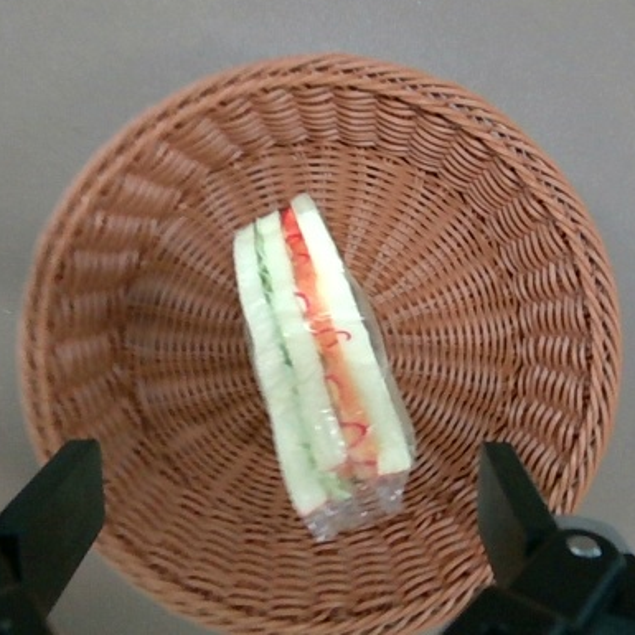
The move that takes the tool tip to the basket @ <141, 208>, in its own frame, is 0.090 metres to the left, 0.044 metres up and 0.175 metres forward.
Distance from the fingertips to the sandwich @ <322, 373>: 0.097 metres.
